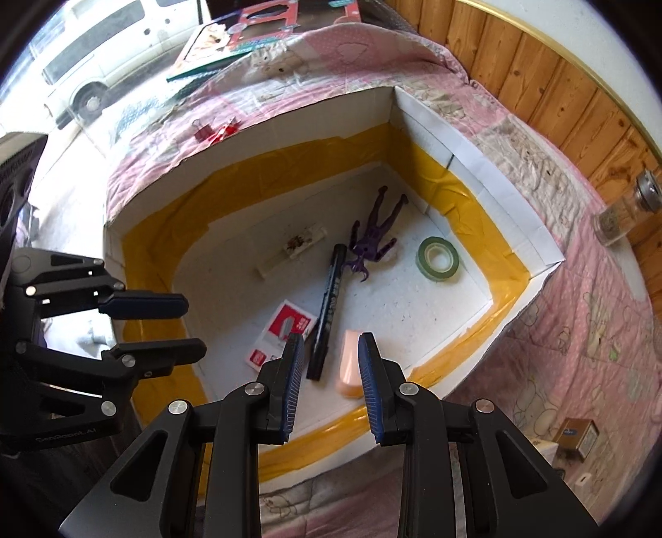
The depth of the black marker @ <328, 306> is 24 cm.
Judging by eye, the binder clip @ <203, 132> is 35 cm from the camera.
The estimated depth of the syringe-like tube @ <296, 250> from the camera is 26 cm.
